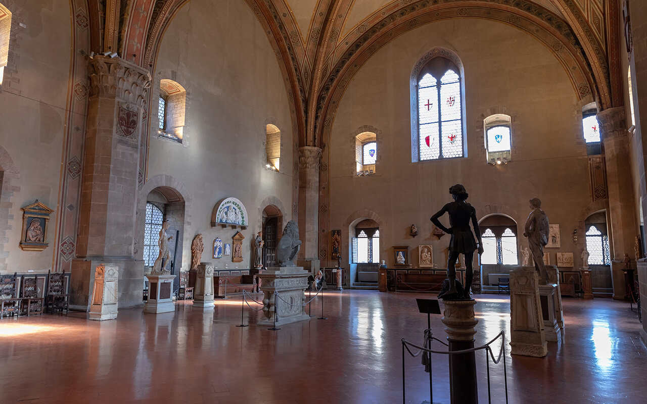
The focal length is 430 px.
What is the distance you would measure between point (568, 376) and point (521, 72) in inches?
657

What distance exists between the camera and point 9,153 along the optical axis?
418 inches

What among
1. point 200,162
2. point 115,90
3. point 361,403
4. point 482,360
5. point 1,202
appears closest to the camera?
point 361,403

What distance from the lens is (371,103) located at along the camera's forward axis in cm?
2166

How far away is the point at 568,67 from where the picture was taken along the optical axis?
59.1ft

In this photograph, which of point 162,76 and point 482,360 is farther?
point 162,76

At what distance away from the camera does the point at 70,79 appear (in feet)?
39.4

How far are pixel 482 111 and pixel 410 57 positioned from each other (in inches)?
180

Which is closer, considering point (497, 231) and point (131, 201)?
point (131, 201)

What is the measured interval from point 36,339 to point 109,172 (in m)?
5.79

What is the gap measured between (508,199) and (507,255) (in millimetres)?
2924

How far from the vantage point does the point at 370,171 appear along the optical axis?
2172 centimetres

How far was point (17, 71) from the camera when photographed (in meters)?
10.9

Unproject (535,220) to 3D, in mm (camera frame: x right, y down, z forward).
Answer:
(4088, 357, 8273)

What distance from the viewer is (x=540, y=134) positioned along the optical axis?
18.3 m

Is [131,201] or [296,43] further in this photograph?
[296,43]

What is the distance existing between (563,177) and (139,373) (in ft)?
58.1

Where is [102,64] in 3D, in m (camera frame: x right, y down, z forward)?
(-6.26, -3.89, 12.15)

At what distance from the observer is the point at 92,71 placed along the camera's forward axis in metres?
12.3

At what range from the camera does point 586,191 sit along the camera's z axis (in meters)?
17.3

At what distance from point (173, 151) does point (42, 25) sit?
5.02m

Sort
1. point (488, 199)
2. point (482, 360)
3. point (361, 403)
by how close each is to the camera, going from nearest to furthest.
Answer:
point (361, 403)
point (482, 360)
point (488, 199)

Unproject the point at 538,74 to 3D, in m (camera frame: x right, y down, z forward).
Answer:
(9.29, -5.53, 18.53)
